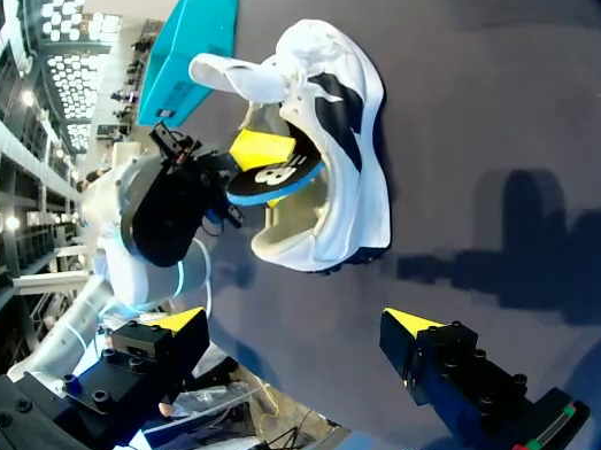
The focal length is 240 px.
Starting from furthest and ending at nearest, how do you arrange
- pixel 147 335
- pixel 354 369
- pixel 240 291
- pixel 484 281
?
pixel 240 291 → pixel 354 369 → pixel 484 281 → pixel 147 335

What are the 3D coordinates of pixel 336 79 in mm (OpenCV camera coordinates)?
(33, -132, 191)

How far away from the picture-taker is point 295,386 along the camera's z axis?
13.53 inches

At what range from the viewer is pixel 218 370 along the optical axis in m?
2.267

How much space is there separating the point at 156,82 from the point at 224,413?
9.770 ft

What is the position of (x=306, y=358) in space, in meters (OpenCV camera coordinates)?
(0.009, 0.200, 0.322)

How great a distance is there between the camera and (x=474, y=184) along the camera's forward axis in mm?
166

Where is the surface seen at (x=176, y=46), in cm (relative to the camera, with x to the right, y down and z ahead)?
(-23.4, -34.1, 32.1)

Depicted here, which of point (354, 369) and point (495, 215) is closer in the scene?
point (495, 215)

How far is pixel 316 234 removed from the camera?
0.567 ft

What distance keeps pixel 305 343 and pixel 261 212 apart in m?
0.208

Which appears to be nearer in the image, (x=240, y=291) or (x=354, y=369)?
(x=354, y=369)

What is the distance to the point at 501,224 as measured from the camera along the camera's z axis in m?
0.150

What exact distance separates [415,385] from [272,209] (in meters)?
0.171

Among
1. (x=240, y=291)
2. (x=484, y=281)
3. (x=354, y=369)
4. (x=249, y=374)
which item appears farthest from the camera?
(x=249, y=374)

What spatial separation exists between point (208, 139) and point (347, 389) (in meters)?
0.548

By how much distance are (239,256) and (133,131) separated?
25.346 ft

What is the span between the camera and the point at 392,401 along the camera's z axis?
222 millimetres

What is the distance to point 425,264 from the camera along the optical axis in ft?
0.664

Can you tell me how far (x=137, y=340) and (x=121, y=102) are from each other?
8.961 meters

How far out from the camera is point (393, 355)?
88 mm

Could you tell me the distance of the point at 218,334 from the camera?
535mm

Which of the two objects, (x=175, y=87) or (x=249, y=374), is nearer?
(x=175, y=87)
